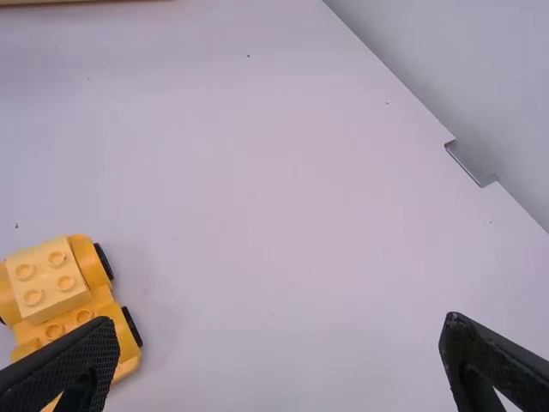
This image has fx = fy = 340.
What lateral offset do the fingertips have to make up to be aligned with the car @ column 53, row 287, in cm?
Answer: left 12.2
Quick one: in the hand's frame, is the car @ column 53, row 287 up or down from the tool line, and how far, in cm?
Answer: down 4.4
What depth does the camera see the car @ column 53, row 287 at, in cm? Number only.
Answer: 18.1
